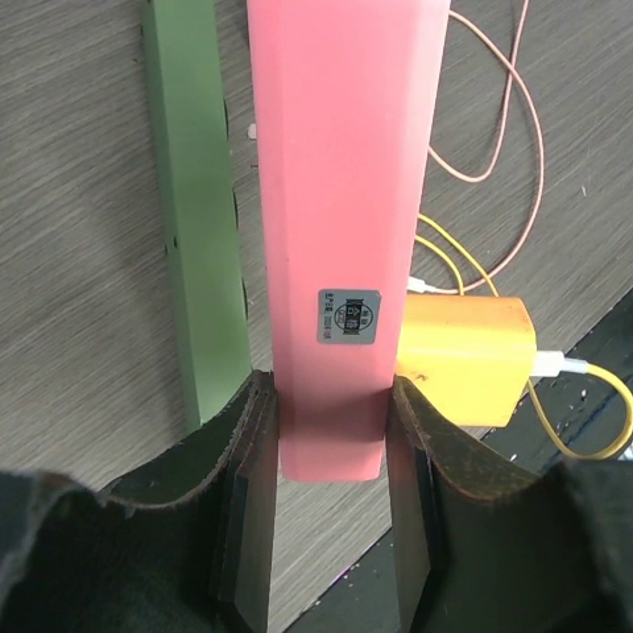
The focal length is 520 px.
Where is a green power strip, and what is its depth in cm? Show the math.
Location: (198, 211)
Edge pixels: (165, 215), (233, 207)
Size in the image = √((233 − 165)² + (215 − 207)²) = 68 px
Actual size ≈ 3.2 cm
Distance = focal length × actual size / size in the image = 520 × 3.2 / 68 = 24.5 cm
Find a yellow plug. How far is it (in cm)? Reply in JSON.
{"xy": [464, 359], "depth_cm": 14.7}
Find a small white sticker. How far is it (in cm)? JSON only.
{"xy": [351, 317], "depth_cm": 11.2}
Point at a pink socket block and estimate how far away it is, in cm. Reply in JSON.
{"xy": [336, 198], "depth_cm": 9.4}
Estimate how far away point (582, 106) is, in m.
0.409
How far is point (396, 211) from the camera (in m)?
0.097
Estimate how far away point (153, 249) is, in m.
0.275
